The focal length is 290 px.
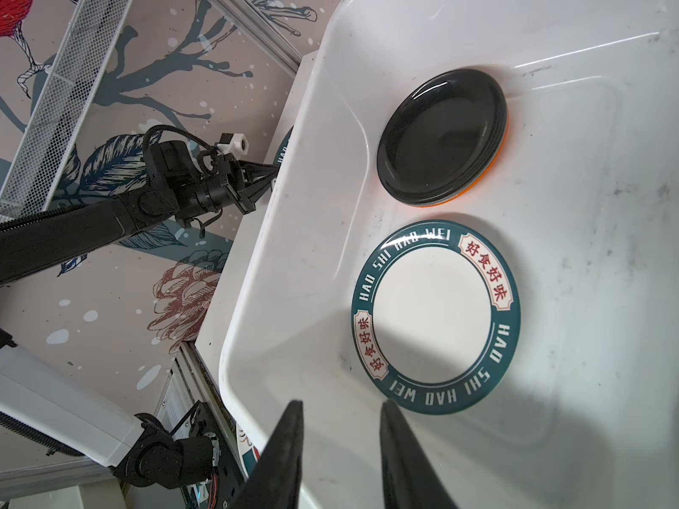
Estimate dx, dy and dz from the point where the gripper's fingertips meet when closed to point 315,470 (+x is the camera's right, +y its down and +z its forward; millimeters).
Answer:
(-17, 97, 114)

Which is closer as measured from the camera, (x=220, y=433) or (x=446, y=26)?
(x=446, y=26)

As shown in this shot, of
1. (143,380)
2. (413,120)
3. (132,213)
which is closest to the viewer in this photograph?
(413,120)

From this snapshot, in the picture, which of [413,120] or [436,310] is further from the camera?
[413,120]

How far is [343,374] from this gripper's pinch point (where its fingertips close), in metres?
0.276

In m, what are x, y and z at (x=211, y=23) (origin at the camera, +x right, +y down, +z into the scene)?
(-0.278, -0.471, 0.617)

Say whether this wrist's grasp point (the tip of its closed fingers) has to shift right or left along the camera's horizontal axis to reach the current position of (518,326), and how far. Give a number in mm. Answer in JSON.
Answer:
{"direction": "right", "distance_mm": 147}

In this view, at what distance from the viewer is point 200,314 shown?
75.3cm

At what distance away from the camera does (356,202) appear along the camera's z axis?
0.375m

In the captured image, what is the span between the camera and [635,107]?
228mm

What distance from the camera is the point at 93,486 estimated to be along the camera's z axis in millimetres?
658

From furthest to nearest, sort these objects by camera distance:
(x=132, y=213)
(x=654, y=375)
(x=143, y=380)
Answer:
(x=143, y=380) > (x=132, y=213) > (x=654, y=375)

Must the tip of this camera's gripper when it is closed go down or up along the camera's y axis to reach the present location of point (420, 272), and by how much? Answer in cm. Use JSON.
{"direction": "up", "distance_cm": 3.0}

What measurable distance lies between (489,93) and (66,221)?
1.767 feet

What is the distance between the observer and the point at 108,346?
642 millimetres

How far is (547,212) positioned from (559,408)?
150mm

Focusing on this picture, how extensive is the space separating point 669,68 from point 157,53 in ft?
2.485

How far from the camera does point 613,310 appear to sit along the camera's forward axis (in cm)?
20.6

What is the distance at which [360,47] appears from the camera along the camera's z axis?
33.1 cm

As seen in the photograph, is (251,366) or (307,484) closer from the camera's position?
(307,484)

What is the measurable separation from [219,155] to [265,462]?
20.49 inches

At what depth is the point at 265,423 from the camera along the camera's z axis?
0.778 feet

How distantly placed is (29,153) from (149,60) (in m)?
0.265

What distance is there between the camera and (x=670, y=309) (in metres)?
0.189

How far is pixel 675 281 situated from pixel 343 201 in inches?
11.39

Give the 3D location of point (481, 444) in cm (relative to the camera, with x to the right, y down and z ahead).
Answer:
(12.1, 15.1, 24.5)

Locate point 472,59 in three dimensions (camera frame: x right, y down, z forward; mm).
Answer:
(147, -201, 310)
